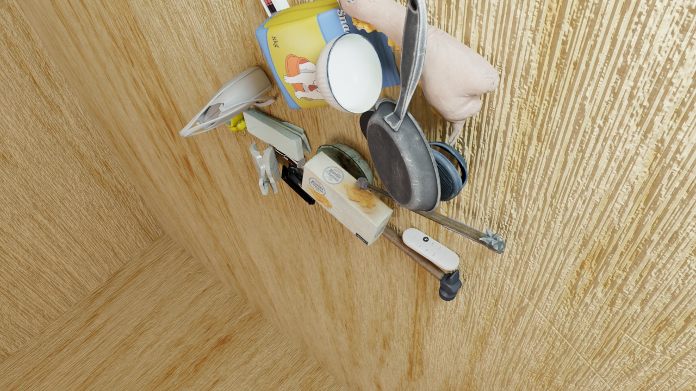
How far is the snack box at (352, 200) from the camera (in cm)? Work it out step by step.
Edge pixels: (304, 164), (383, 231)
True size parallel to the image plane ~ 22.4 cm
Size in the image = sqrt((383 - 304)**2 + (231 - 164)**2) = 104 px
Focal length ~ 500 px
Distance from the camera = focal length * true size / size in the image = 500 * 22.4 / 104 = 107.7 cm
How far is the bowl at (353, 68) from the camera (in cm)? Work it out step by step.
Edge pixels: (349, 32), (349, 112)
True size parallel to the image plane ~ 12.2 cm
Size in the image = 112 - 32 = 80 px
Distance from the camera = focal length * true size / size in the image = 500 * 12.2 / 80 = 76.2 cm
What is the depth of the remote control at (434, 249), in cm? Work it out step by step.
Edge pixels: (403, 232), (458, 267)
True size parallel to the image plane ~ 13.8 cm
Size in the image = sqrt((458 - 403)**2 + (267 - 232)**2) = 65 px
Distance from the camera = focal length * true size / size in the image = 500 * 13.8 / 65 = 106.2 cm
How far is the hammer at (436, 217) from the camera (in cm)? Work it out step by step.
Edge pixels: (359, 178), (505, 246)
True size parallel to the image plane ~ 30.5 cm
Size in the image = sqrt((505 - 359)**2 + (246 - 178)**2) = 161 px
Distance from the camera = focal length * true size / size in the image = 500 * 30.5 / 161 = 94.7 cm
